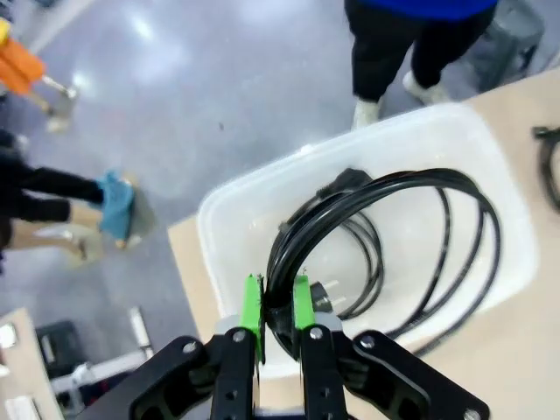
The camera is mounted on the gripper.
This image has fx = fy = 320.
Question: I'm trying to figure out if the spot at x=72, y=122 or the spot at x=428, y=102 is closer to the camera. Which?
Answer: the spot at x=428, y=102

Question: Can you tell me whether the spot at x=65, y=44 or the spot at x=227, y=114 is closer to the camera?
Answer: the spot at x=227, y=114

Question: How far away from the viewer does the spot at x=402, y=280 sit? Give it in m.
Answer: approx. 0.37 m

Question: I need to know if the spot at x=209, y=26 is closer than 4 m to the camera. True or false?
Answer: true

